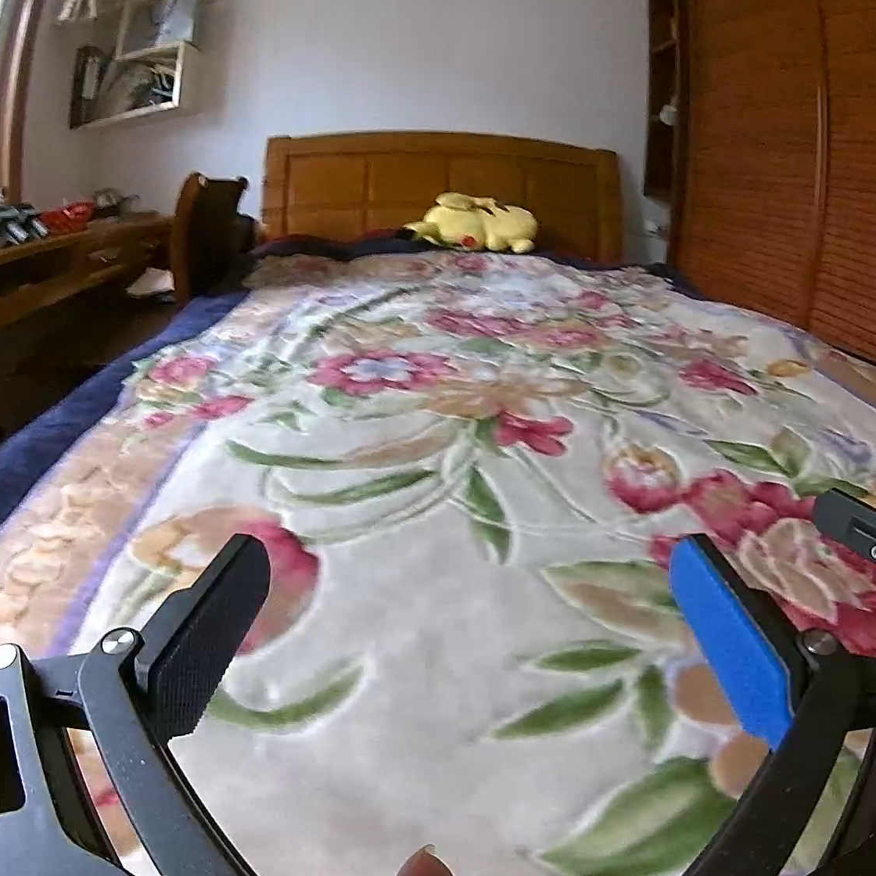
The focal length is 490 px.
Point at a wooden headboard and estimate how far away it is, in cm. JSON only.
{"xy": [325, 185], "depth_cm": 161.3}
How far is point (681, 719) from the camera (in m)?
0.205
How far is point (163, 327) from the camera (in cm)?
101.9
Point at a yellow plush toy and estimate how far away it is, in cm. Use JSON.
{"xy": [461, 220], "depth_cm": 155.2}
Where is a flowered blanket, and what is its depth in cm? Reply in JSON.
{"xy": [469, 457], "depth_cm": 46.4}
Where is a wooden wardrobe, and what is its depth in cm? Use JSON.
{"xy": [856, 185], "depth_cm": 76.8}
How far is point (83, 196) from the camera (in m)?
1.356
